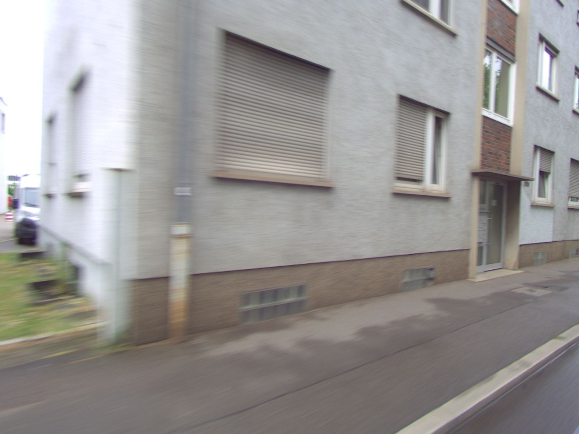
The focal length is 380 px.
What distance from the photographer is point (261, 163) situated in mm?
4700

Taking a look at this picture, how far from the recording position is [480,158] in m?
7.82

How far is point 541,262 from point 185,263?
34.5ft

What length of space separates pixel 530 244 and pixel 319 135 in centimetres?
796

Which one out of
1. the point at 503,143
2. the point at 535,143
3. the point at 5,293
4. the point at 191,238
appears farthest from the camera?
the point at 535,143

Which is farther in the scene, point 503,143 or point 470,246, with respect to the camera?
point 503,143

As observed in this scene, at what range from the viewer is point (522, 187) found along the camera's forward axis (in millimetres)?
9167

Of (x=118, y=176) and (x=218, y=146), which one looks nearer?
(x=118, y=176)

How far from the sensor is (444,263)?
7.26 m

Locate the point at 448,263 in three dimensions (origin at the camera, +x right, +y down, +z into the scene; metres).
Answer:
(3.17, 0.88, 7.34)

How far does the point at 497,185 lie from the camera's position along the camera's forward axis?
9596 mm

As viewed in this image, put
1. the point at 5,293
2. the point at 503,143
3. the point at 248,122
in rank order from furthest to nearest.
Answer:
1. the point at 503,143
2. the point at 5,293
3. the point at 248,122

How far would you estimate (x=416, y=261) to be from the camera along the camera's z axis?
667 cm

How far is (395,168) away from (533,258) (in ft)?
21.4

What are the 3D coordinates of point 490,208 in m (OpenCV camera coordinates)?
(4.64, -0.18, 8.49)

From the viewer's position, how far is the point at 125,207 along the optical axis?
150 inches

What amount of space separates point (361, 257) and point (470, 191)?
3543 millimetres

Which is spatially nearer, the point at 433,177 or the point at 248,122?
the point at 248,122

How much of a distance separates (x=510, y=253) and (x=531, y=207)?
1426mm

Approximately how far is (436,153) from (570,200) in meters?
7.55

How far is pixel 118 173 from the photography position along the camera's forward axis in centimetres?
375

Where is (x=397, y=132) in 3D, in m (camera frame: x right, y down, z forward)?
(1.83, -1.39, 6.30)

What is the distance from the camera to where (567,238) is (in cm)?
1175
